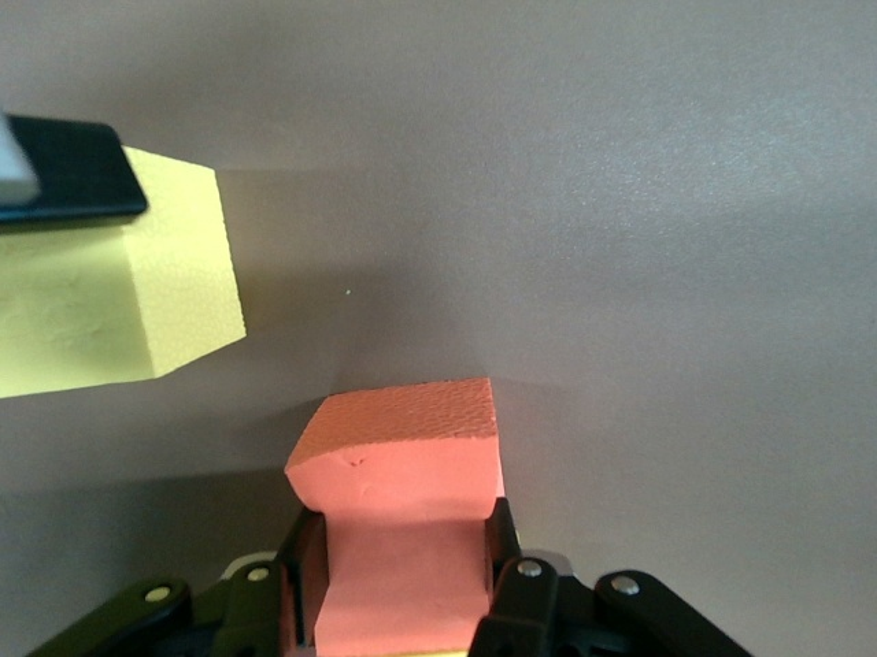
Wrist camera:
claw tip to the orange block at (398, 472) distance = 4 centimetres.
